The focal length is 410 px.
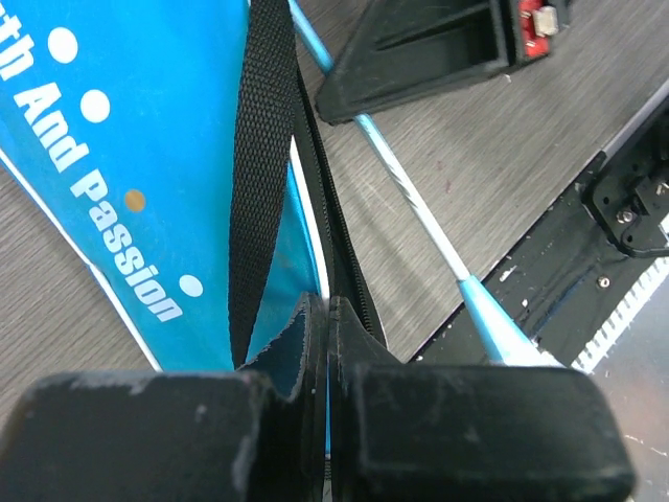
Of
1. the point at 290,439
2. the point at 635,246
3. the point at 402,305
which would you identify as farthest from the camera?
the point at 635,246

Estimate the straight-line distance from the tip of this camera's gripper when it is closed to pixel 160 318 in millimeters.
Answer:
98

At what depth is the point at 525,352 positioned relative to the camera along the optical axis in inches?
7.79

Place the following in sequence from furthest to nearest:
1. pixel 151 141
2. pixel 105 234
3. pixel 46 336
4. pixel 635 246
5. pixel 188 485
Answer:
1. pixel 635 246
2. pixel 46 336
3. pixel 105 234
4. pixel 151 141
5. pixel 188 485

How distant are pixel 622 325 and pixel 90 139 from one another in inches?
15.68

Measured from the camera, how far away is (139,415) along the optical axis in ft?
0.104

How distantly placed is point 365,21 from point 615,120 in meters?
0.266

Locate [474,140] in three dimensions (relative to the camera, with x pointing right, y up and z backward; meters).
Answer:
(0.097, 0.079, -0.287)

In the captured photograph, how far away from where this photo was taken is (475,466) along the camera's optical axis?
0.097 ft

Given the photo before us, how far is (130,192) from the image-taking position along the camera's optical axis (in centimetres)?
17.7

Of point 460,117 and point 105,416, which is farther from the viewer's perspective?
point 460,117

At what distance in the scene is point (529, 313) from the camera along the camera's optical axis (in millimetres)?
309

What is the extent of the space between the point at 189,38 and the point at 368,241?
15.9 cm

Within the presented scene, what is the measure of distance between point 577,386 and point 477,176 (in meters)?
0.275

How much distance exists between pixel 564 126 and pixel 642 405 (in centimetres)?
25.0

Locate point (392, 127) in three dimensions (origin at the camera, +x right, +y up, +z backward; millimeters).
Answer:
(37, 82, -267)

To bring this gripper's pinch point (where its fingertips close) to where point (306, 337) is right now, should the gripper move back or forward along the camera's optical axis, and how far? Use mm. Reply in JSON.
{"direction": "back", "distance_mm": 50}

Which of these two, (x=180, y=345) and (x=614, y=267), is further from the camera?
(x=614, y=267)

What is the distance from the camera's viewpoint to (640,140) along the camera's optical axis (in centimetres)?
32.3

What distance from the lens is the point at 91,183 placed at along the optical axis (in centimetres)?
18.2

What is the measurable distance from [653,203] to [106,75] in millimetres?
387

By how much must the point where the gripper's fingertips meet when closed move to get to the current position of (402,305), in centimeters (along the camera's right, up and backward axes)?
(4.9, -1.7, -12.7)

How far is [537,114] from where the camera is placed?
11.92 inches

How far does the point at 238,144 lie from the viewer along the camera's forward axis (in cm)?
13.4

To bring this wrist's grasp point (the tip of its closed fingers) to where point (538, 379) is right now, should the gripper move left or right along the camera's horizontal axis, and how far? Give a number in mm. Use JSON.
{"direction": "right", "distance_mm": 20}

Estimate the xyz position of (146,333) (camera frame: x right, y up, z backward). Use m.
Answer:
(-0.097, -0.041, -0.210)
